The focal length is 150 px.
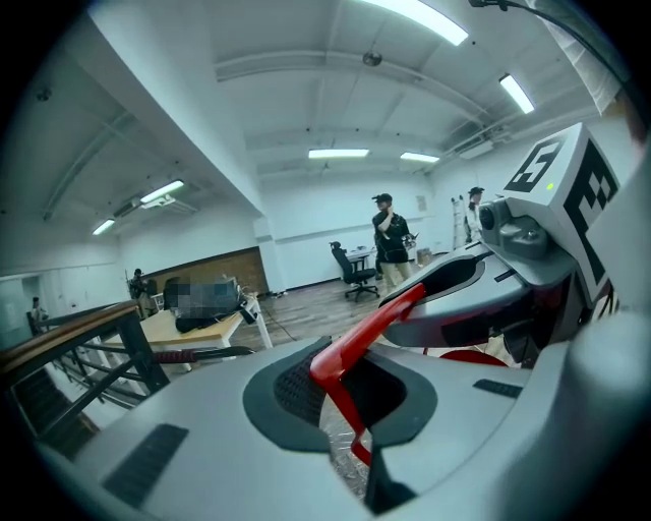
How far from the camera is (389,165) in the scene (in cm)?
409.0

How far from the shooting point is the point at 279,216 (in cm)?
408.2

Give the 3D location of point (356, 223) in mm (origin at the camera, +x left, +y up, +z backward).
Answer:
(-778, 1131, -4532)

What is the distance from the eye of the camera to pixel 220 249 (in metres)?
3.867

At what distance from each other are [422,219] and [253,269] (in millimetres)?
5805

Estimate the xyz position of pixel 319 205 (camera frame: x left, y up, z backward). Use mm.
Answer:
(302, 1600, -4262)

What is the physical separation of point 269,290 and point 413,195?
18.383 ft

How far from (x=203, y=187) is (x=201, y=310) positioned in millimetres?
4130

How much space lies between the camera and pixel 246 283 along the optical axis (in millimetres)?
4147

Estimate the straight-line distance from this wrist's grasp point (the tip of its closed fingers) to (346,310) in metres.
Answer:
2.469

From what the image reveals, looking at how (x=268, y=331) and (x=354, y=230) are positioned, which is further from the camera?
(x=354, y=230)

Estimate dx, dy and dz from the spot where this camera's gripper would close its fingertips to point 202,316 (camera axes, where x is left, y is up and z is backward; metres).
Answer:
(0.755, -0.275, -0.619)

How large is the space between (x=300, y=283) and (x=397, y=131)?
4.742m

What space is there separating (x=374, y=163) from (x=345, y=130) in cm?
152.9

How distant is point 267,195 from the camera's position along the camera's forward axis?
394.4 centimetres

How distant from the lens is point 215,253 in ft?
12.613

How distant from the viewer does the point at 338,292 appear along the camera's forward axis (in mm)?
3470

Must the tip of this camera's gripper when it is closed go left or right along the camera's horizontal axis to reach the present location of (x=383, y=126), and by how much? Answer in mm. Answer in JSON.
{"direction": "right", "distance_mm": 1169}

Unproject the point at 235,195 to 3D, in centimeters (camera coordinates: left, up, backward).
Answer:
(155.2, 106.7, -219.4)

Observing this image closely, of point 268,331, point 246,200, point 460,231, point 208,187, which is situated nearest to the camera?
point 268,331

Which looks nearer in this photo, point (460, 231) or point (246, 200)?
point (246, 200)

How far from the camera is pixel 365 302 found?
2.600m

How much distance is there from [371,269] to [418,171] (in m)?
4.369

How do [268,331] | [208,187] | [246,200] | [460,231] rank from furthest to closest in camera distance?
[460,231] → [208,187] → [246,200] → [268,331]

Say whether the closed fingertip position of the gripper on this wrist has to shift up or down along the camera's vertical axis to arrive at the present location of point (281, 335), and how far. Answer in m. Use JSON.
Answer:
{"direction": "down", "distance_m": 0.981}

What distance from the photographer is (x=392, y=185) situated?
15.102 feet
